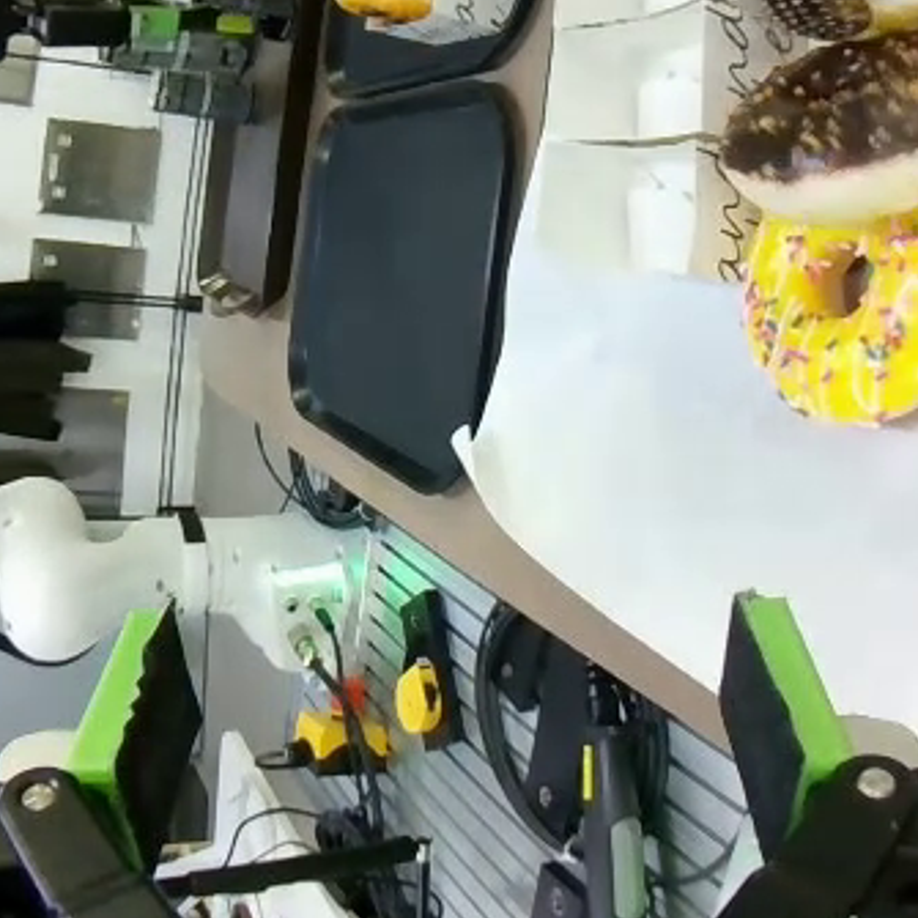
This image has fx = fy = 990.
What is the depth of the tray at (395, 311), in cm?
71.1
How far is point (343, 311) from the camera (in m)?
0.796
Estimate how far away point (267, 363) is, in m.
0.974
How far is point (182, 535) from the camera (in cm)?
107.0
